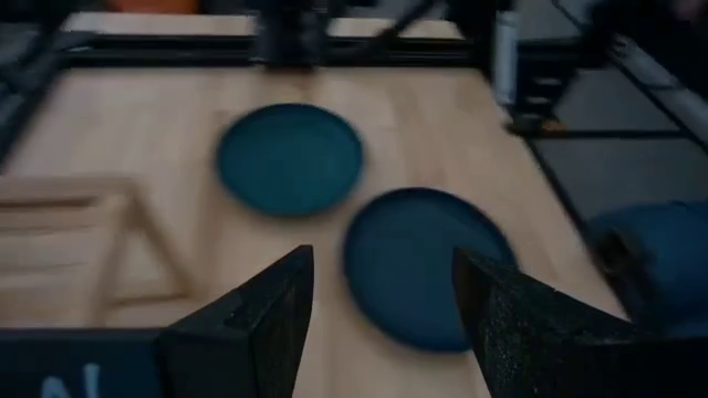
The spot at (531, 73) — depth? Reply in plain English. The depth is 0.712 m.
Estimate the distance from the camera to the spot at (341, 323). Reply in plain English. Estimated at 0.365 m.
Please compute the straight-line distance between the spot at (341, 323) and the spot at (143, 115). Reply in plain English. Around 0.425 m, point to point.
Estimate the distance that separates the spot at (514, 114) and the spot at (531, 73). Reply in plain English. roughly 0.167 m
